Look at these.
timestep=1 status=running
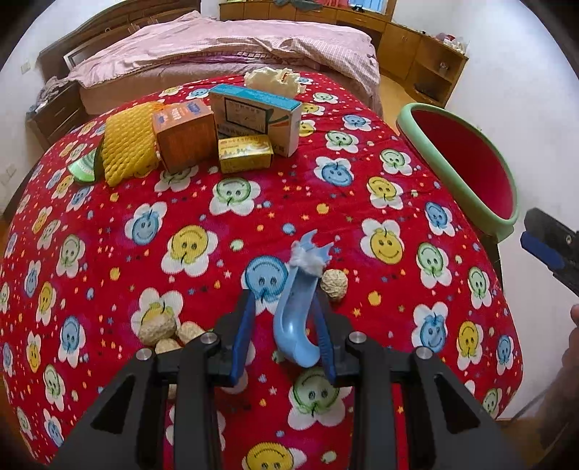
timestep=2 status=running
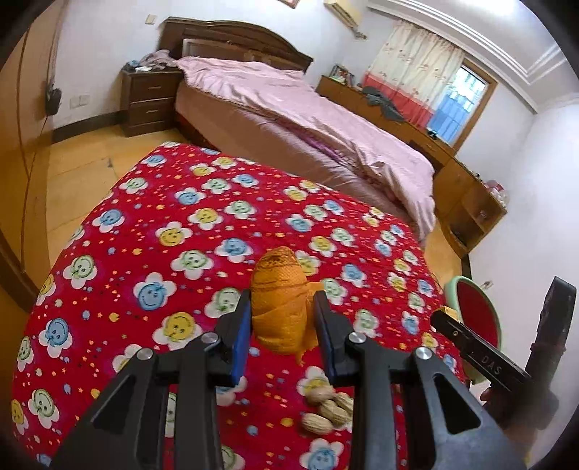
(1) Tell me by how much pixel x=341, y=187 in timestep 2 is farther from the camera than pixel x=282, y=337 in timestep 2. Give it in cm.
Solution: 78.4 cm
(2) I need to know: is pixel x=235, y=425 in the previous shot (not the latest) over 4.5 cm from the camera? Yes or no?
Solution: Yes
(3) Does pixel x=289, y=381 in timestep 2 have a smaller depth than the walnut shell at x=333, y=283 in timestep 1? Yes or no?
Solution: No
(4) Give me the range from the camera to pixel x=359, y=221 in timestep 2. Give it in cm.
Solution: 39.7 cm
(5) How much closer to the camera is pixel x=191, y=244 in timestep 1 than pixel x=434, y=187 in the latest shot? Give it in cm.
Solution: 235.2 cm
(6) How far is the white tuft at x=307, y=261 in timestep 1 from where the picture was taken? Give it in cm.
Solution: 12.3 cm
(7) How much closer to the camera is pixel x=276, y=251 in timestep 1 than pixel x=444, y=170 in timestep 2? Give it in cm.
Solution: 218.9 cm
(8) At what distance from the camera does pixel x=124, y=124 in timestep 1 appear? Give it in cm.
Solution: 15.2 cm
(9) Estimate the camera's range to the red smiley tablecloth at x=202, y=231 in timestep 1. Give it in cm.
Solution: 14.3 cm
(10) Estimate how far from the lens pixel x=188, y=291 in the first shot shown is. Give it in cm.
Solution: 12.2 cm
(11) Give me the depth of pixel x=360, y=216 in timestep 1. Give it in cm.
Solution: 16.1 cm
